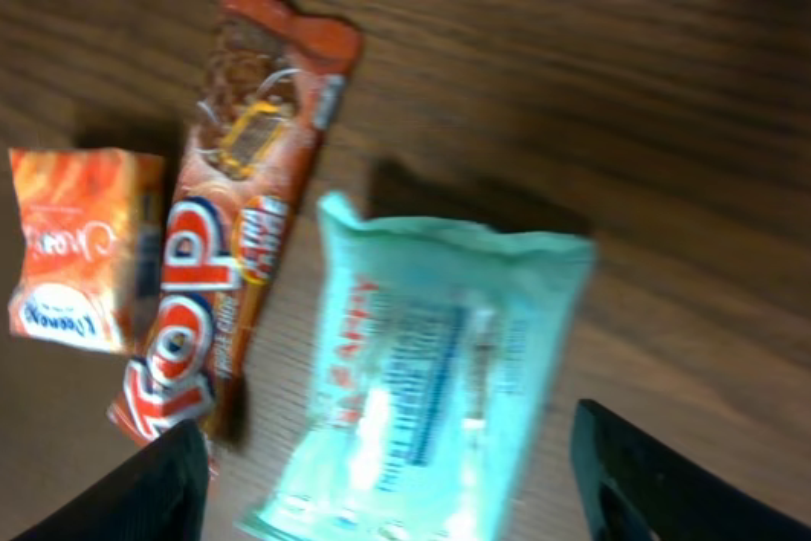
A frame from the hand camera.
Which is closer to the fingertips of the gripper in this image, the teal packet or the brown bar? The teal packet
which direction does the orange pouch have to move sideways to be centered in the pic? Right
With respect to the teal packet, does the orange pouch appear down or up in the frame? Up
After the gripper moves 200 mm in its pointing direction, are the fingertips beyond the point level with the orange pouch? Yes or no? Yes
